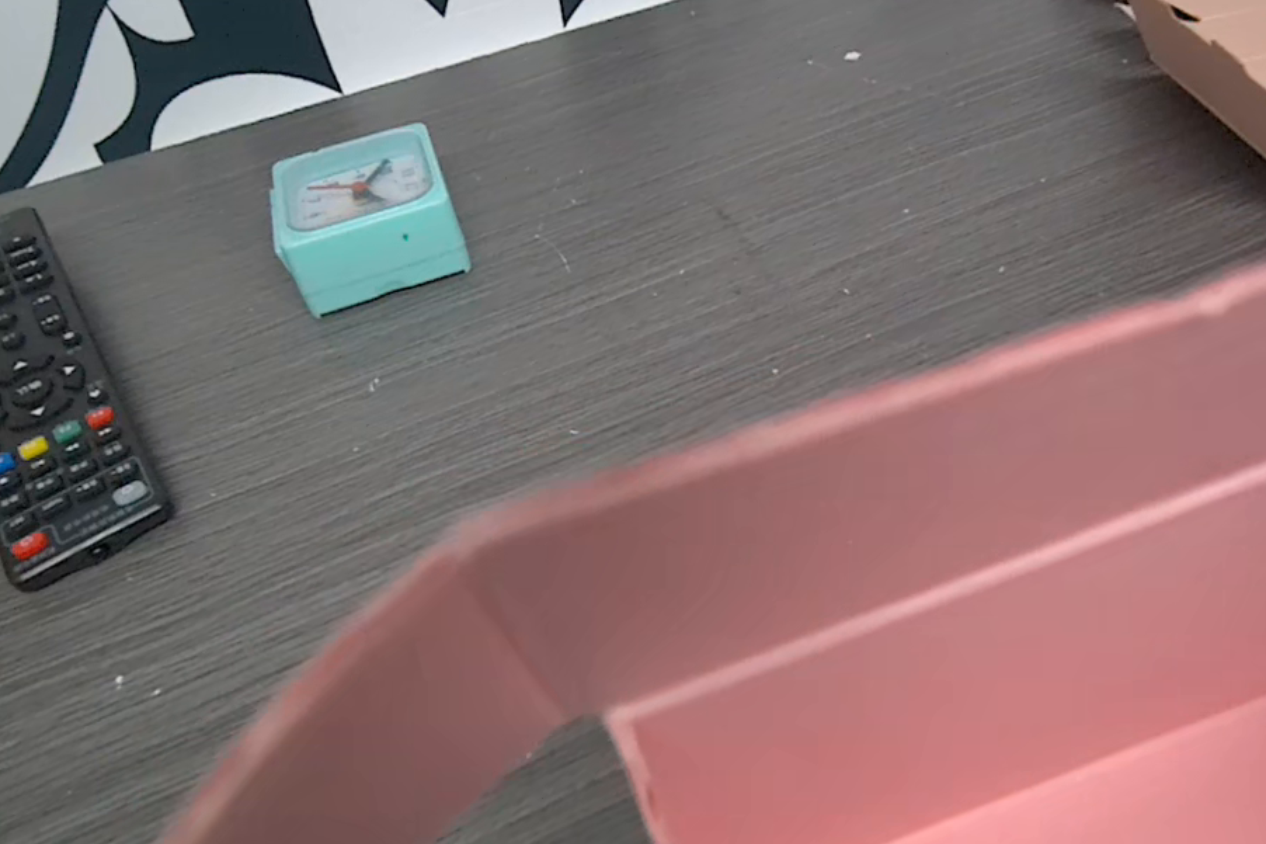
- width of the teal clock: 2.4 inches
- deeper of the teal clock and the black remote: the teal clock
